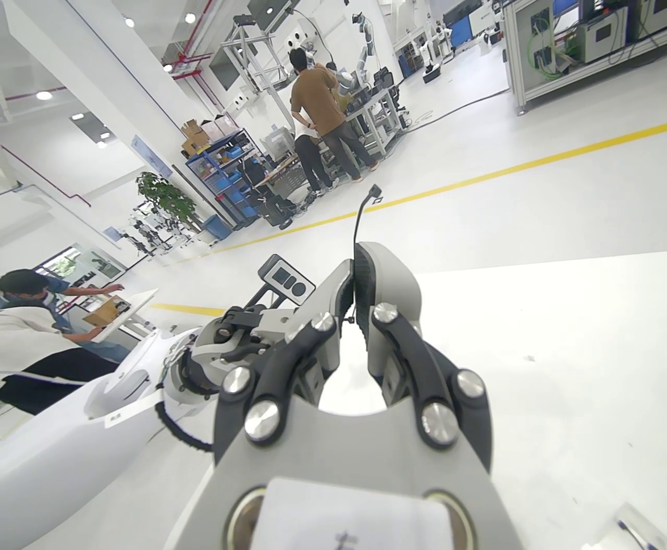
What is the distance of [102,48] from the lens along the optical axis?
3.446 metres

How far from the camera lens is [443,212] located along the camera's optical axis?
72.73 inches

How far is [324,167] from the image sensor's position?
13.527ft

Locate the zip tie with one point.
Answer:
(357, 226)

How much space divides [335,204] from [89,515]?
325.4 cm

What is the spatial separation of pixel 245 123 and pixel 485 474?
22.412 ft

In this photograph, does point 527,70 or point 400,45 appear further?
point 400,45

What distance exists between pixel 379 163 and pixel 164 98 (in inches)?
150.32

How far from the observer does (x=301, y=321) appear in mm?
92

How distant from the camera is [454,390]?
0.222ft

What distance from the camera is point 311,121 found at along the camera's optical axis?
3080mm

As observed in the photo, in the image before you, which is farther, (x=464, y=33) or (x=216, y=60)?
(x=216, y=60)

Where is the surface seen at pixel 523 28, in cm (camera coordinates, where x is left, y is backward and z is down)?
(-152.1, -207.4, -204.7)

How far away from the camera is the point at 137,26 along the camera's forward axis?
13.960 feet

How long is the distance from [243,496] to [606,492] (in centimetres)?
34.9

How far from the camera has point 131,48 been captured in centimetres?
364.5

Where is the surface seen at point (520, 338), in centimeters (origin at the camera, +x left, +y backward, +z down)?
(-24.7, -34.3, 12.0)
